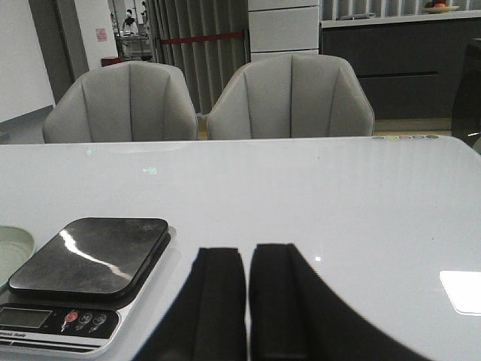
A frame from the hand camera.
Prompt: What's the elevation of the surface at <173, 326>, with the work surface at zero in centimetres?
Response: 20.8 cm

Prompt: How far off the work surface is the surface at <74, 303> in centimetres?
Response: 2.7 cm

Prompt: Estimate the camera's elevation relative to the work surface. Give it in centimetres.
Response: 27.1 cm

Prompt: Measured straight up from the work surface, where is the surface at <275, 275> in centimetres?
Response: 20.1 cm

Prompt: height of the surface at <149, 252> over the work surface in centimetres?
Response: 3.9 cm

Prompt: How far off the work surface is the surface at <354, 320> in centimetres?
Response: 20.8 cm

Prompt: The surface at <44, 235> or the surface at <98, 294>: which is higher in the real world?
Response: the surface at <98, 294>

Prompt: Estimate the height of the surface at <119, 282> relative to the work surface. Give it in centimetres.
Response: 3.8 cm

